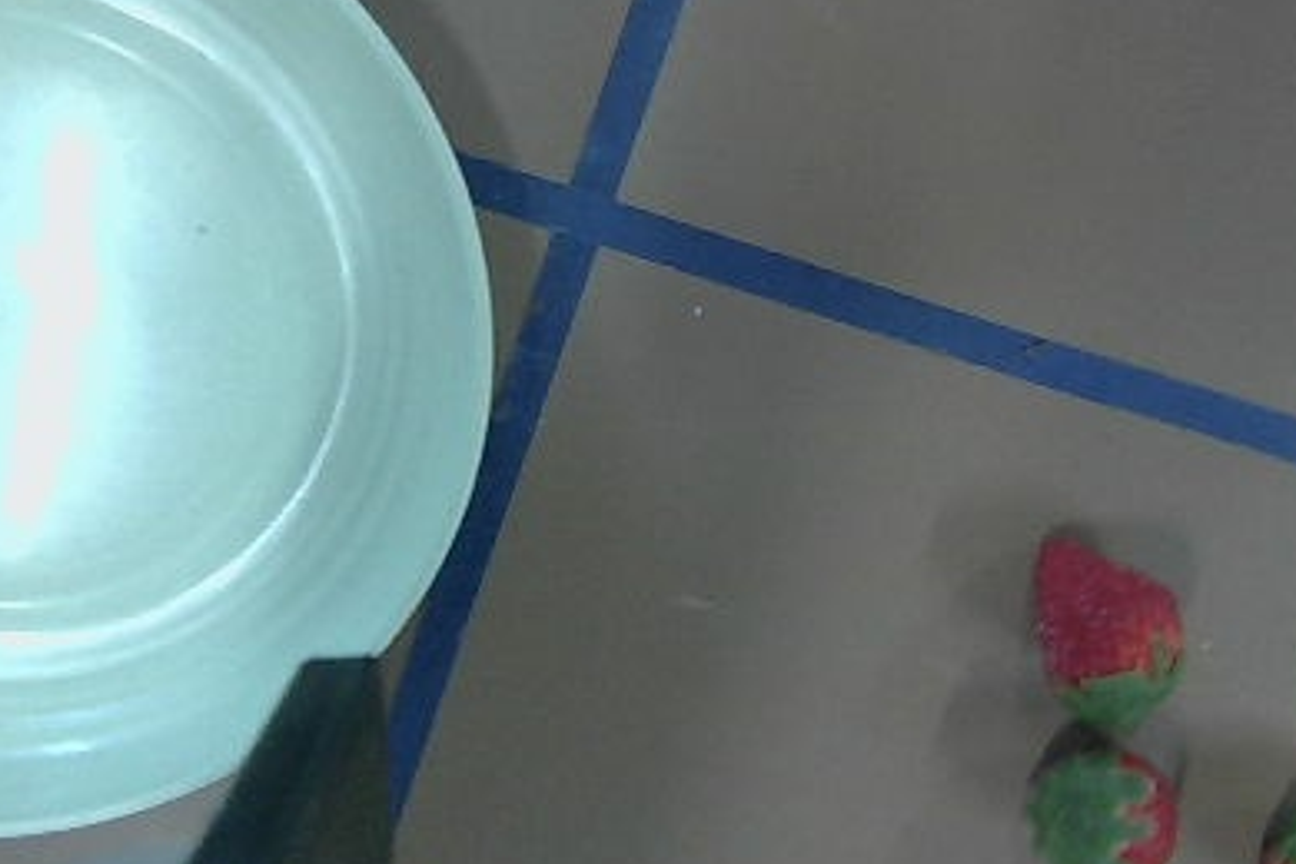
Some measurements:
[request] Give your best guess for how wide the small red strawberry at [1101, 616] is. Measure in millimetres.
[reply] 31 mm
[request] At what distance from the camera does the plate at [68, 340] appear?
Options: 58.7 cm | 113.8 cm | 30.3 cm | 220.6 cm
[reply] 30.3 cm
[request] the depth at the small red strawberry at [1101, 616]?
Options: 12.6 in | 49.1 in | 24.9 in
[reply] 12.6 in
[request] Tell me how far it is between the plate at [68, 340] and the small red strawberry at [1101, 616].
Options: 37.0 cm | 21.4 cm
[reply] 21.4 cm
